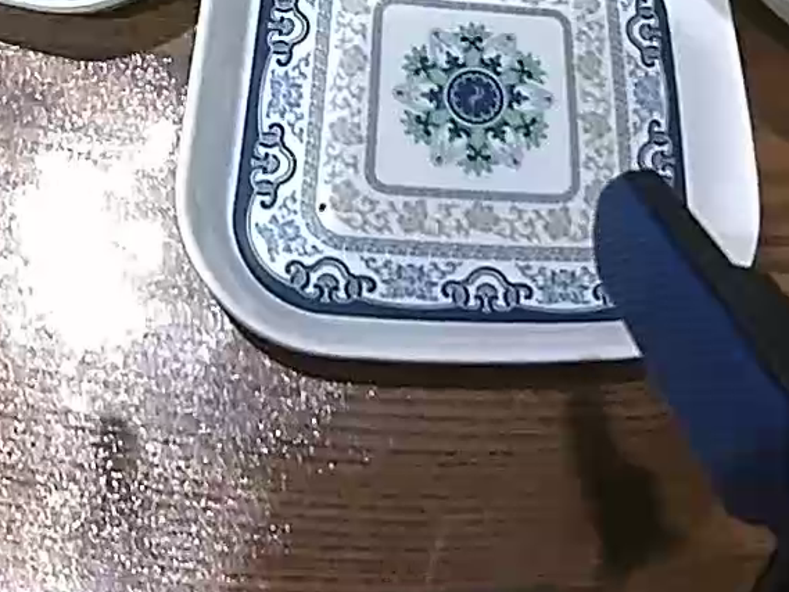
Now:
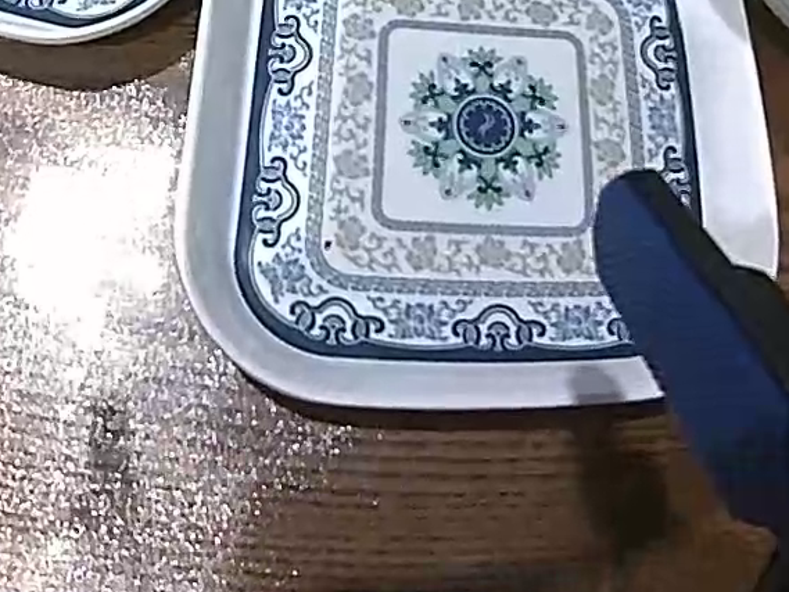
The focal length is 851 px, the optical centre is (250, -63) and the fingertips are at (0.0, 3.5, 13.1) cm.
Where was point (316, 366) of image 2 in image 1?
[311, 323]
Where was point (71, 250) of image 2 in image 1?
[76, 210]
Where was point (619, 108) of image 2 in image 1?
[605, 83]
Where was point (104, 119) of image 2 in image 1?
[110, 87]
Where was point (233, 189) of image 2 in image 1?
[232, 155]
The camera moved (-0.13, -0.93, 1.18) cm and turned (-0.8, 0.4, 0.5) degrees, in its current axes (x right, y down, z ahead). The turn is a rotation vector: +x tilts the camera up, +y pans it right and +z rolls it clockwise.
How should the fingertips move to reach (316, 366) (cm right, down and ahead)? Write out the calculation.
Same point in image 1: (311, 323)
Lens distortion: too large to triangulate
Estimated depth ≈ 17.4 cm
Right of the camera ≈ 1.5 cm
Down from the camera ≈ 9.7 cm
From the fingertips = (right, down, depth) - fingertips = (1.5, 9.7, 17.4) - (0.0, 3.5, 13.1) = (1.5, 6.2, 4.3) cm
Between the fingers? no
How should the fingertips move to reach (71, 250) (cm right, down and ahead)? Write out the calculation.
Same point in image 1: (76, 210)
Lens distortion: too large to triangulate
Estimated depth ≈ 19.7 cm
Right of the camera ≈ -4.4 cm
Down from the camera ≈ 7.7 cm
From the fingertips = (right, down, depth) - fingertips = (-4.4, 7.7, 19.7) - (0.0, 3.5, 13.1) = (-4.4, 4.2, 6.6) cm
Between the fingers? no
